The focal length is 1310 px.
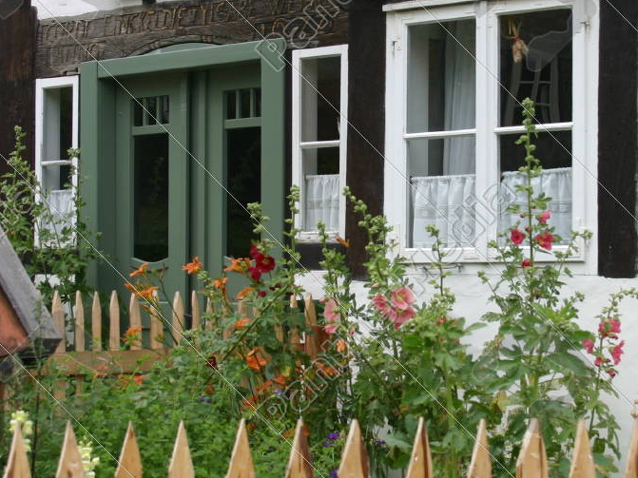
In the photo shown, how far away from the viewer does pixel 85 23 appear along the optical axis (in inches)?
389

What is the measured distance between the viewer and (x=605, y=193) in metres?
6.91

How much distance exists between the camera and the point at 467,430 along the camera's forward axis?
5.12 metres

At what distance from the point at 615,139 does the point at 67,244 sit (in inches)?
173

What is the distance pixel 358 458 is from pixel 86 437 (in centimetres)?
230

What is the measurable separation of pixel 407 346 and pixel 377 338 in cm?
51

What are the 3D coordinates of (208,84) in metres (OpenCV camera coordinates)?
(-0.77, -1.09, 9.38)

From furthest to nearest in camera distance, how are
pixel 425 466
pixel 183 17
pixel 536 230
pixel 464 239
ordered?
pixel 183 17, pixel 464 239, pixel 536 230, pixel 425 466

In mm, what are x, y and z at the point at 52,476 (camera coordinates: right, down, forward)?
(-835, 749, 4203)

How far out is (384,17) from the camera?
7829 mm

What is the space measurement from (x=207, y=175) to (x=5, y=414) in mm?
5069

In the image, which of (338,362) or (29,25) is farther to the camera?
(29,25)

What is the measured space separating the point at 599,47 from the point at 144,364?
10.8 feet

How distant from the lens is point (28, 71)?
1026 centimetres

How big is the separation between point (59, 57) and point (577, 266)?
4786mm

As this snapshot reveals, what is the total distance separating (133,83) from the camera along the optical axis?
9745mm

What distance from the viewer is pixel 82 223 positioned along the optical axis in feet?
31.8

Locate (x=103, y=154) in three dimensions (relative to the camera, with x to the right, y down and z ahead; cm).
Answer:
(-158, -62, 984)

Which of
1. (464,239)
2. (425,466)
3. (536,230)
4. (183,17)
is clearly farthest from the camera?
(183,17)

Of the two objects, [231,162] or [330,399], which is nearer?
[330,399]

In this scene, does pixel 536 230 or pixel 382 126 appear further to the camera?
pixel 382 126

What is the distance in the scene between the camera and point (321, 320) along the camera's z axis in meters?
6.84

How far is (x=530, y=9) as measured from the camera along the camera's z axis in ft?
23.9
